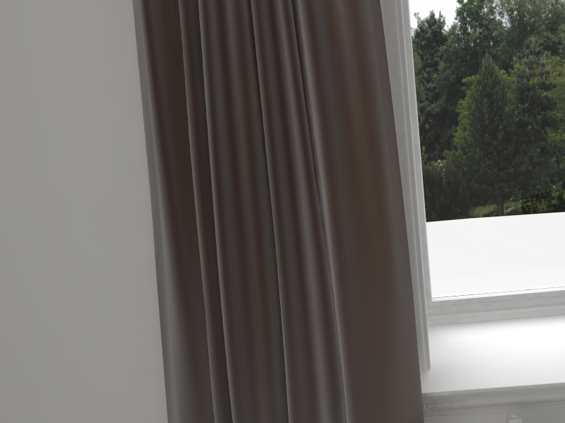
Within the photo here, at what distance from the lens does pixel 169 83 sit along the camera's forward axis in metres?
1.19

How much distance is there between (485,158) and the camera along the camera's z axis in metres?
1.63

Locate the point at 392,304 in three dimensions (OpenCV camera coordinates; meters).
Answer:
(0.21, 0.18, 1.19)

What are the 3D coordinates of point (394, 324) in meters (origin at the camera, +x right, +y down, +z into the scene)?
(0.21, 0.22, 1.19)

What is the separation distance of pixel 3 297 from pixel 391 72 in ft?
3.19

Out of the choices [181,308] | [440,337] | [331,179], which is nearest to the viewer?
[331,179]

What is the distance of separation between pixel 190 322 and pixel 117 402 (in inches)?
12.7

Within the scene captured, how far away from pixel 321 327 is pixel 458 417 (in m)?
0.42

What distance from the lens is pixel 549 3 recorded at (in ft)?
5.14

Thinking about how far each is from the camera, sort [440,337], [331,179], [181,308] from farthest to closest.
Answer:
[440,337] > [181,308] > [331,179]

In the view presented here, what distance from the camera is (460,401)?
1.32 metres

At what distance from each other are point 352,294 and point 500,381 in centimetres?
38

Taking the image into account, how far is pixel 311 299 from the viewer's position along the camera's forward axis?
3.98ft

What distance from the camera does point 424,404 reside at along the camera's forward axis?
132 centimetres

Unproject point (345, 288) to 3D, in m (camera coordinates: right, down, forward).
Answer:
(0.12, 0.15, 1.18)

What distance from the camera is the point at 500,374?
1.31m

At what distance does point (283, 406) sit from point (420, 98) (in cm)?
85

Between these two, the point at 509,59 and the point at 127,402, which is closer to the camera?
the point at 127,402

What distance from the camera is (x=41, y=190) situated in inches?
52.9

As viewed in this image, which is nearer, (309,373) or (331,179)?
(331,179)

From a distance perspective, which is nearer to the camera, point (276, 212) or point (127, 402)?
point (276, 212)

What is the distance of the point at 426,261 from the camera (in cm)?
166

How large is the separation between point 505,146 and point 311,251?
0.73 meters
